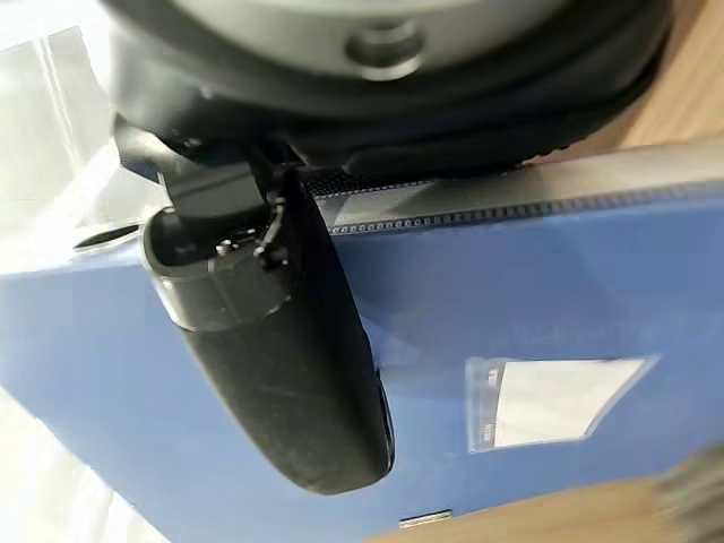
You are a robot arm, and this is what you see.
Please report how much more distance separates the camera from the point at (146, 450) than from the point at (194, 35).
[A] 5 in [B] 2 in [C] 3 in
A
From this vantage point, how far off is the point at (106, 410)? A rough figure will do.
5 in.
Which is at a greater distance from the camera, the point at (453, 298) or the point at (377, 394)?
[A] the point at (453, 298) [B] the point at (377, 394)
A
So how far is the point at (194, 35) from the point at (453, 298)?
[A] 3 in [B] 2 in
A
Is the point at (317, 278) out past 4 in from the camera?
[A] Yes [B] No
B
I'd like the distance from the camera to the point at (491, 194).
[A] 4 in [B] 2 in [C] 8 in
A
